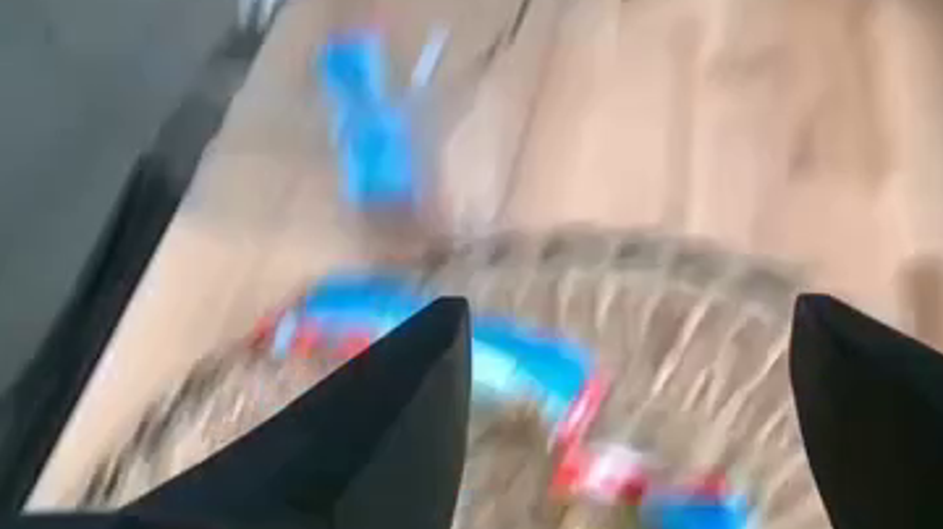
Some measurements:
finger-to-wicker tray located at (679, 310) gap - 0.23 m.
